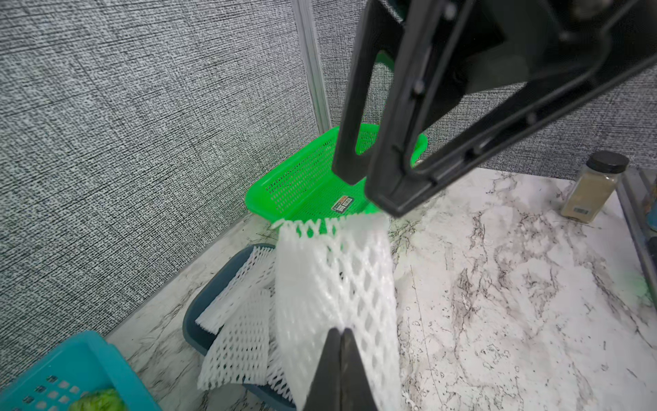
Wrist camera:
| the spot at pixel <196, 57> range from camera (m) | 0.45 |
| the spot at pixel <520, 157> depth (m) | 0.57 |
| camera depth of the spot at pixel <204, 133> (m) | 0.50 |
